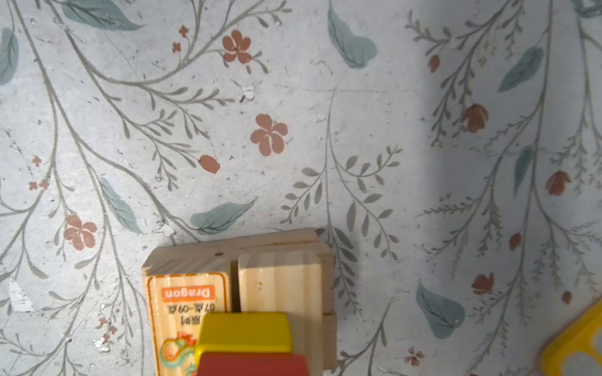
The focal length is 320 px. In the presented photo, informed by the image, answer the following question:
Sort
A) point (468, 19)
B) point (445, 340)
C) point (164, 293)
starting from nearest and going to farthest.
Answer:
point (164, 293), point (468, 19), point (445, 340)

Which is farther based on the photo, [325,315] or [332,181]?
[332,181]

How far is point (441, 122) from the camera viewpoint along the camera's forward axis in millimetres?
159

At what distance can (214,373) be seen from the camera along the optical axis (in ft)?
0.262

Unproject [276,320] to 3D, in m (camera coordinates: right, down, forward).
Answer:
(-0.009, 0.042, 0.103)

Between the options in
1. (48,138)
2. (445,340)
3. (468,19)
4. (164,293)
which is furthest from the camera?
(445,340)

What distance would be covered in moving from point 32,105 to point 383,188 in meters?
0.158

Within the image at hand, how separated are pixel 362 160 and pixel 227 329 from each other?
0.093 meters

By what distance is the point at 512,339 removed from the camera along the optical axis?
18.3 centimetres

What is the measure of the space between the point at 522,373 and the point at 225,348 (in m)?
0.181

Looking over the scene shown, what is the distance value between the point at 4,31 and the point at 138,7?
0.055m

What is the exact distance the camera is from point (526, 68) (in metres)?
0.163

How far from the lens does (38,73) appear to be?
0.401 feet

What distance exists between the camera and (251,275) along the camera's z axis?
10.6 centimetres

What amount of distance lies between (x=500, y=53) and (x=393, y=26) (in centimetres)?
5.0

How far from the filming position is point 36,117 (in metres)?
0.124

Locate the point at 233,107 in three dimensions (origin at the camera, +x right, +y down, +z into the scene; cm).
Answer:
(-3.0, -3.2, 14.0)

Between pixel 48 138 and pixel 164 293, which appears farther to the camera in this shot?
pixel 48 138

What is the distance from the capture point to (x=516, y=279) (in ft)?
0.584

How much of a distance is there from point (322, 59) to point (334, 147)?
0.035 meters

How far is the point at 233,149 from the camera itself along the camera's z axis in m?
0.142

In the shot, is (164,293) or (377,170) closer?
(164,293)

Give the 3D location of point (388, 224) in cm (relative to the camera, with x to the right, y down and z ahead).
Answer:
(4.1, 1.7, 16.1)
